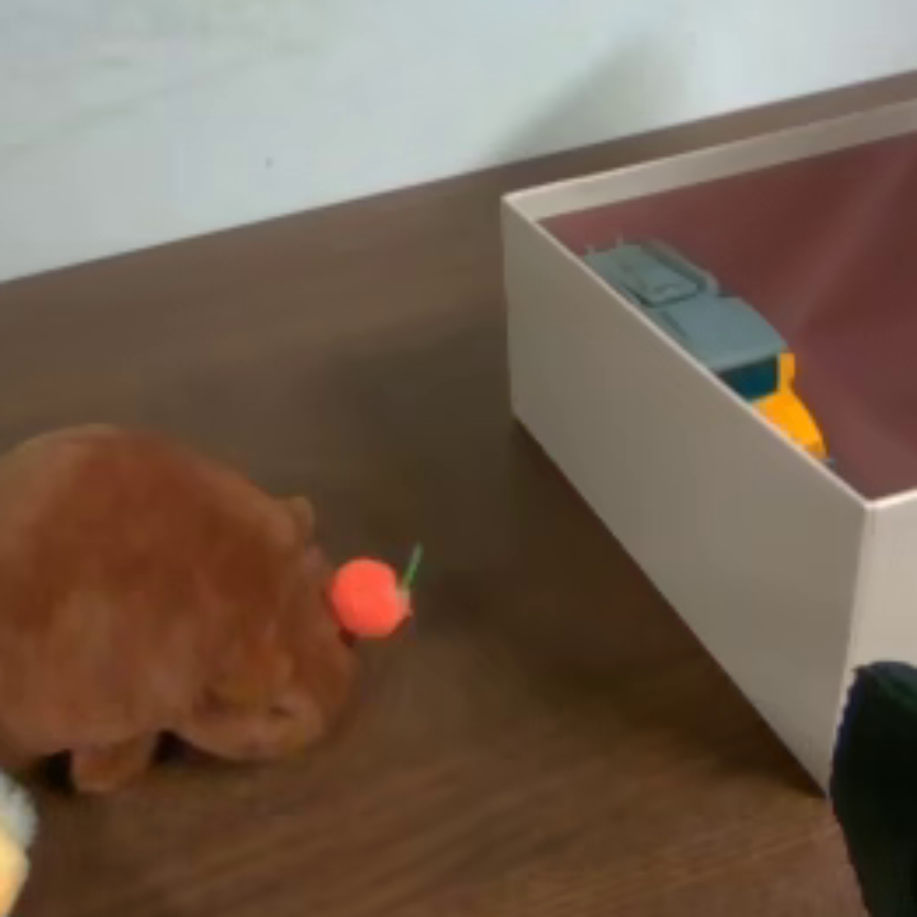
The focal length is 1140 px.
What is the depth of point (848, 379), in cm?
43.4
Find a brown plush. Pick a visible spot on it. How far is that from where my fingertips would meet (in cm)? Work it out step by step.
Where the fingertips would meet: at (298, 730), depth: about 9.5 cm
Brown plush: at (131, 575), depth: about 28.3 cm
Ahead = object depth - fingertip depth = 28.3 - 9.5 = 18.8 cm
Right of the fingertips: about -4.3 cm
Down from the fingertips: about 2.8 cm
Distance = sqrt(ahead^2 + right^2 + down^2) = sqrt(18.8^2 + (-4.3)^2 + 2.8^2) = 19.5 cm
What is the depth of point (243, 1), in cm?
58.6
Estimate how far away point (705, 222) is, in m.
0.422
